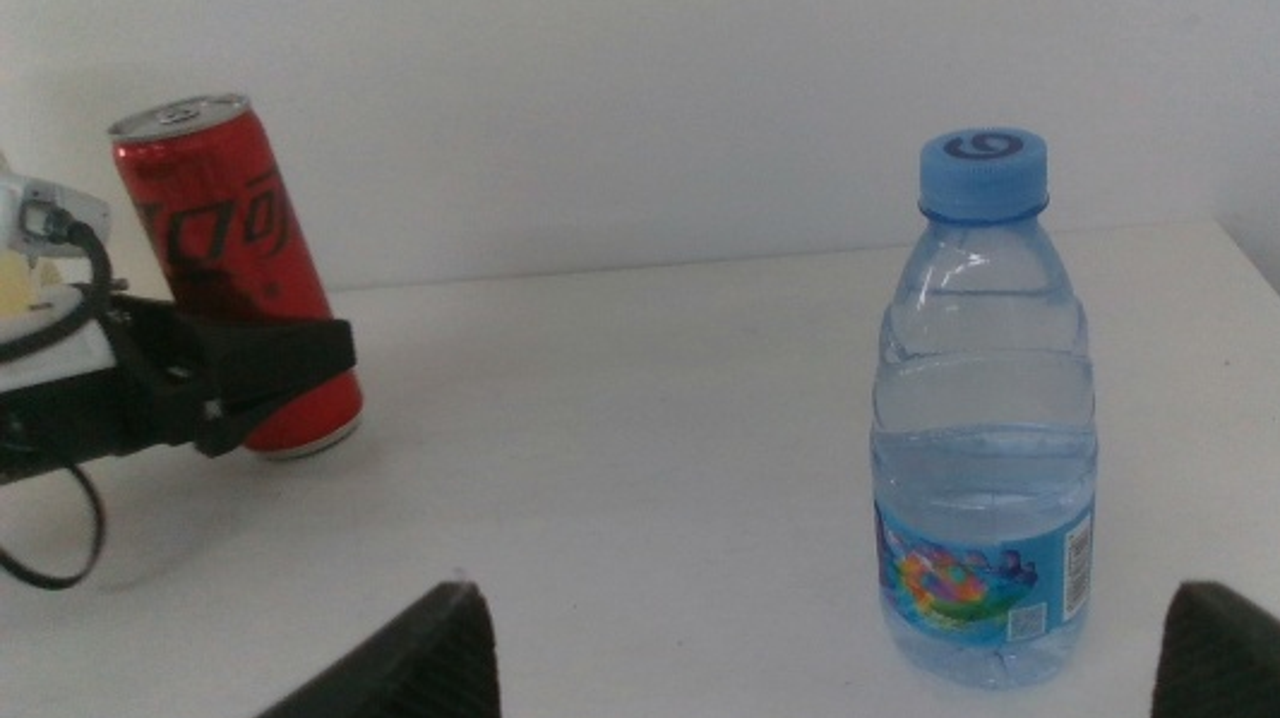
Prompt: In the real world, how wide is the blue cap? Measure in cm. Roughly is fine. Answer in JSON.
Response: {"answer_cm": 3}

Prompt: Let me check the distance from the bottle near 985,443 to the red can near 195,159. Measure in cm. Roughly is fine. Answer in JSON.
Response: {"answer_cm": 32}

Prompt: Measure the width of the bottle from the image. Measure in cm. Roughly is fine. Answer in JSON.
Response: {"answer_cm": 6}

